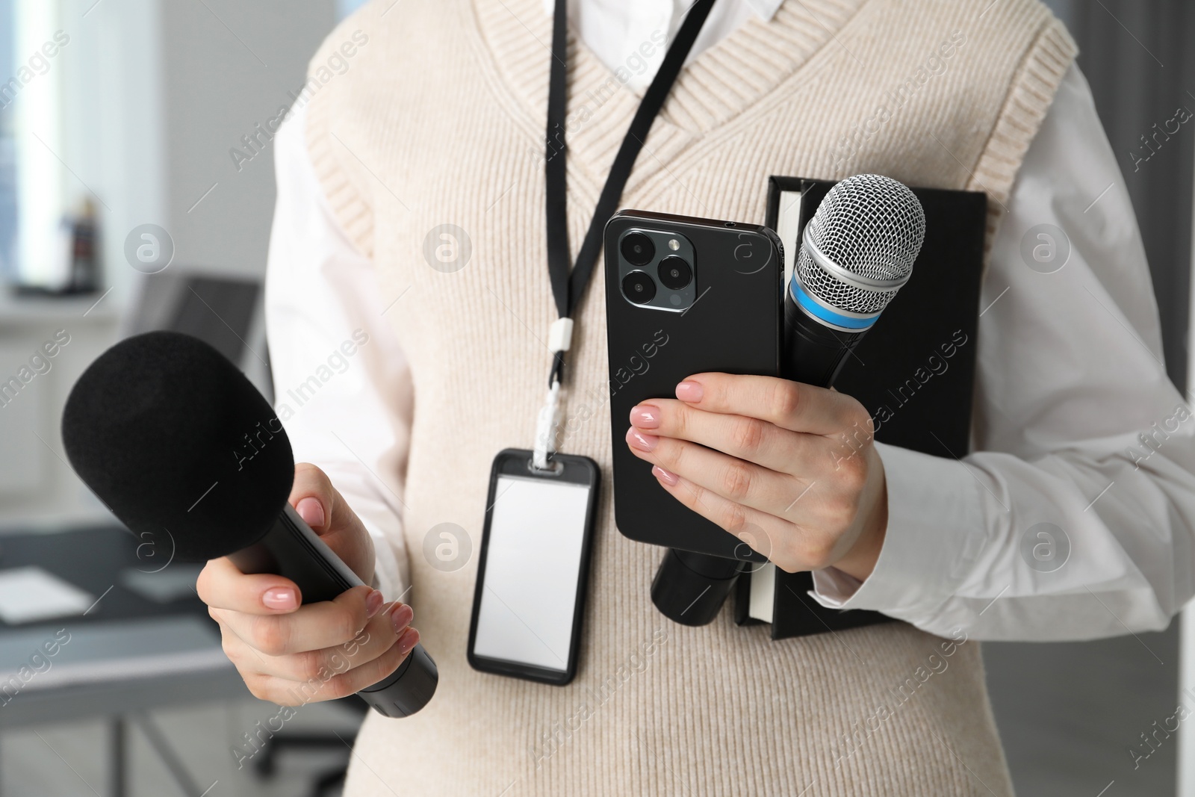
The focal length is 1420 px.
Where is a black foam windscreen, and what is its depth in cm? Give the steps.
Position in the image: (179, 444)
Edge pixels: (93, 364), (266, 531)
Apparent size = √((266 - 93)² + (531 - 364)²) = 240 px
Physical size ≈ 9.6 cm
Depth = focal length × physical size / apparent size = 1420 × 9.6 / 240 = 56.8 cm
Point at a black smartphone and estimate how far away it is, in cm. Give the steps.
Position in the image: (679, 340)
Edge pixels: (657, 543), (698, 220)
Apparent size = √((698 - 657)² + (543 - 220)²) = 326 px
Physical size ≈ 14.3 cm
Depth = focal length × physical size / apparent size = 1420 × 14.3 / 326 = 62.3 cm
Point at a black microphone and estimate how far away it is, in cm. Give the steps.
Position in the image: (816, 336)
Edge pixels: (677, 619), (892, 181)
Apparent size = √((892 - 677)² + (619 - 181)²) = 488 px
Physical size ≈ 19.8 cm
Depth = focal length × physical size / apparent size = 1420 × 19.8 / 488 = 57.6 cm
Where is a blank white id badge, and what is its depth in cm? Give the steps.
Position in the image: (533, 568)
Edge pixels: (519, 675), (553, 456)
Apparent size = √((553 - 519)² + (675 - 456)²) = 222 px
Physical size ≈ 12.2 cm
Depth = focal length × physical size / apparent size = 1420 × 12.2 / 222 = 78.0 cm
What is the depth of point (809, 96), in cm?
77.2
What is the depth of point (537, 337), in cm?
79.5
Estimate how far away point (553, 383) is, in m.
0.770
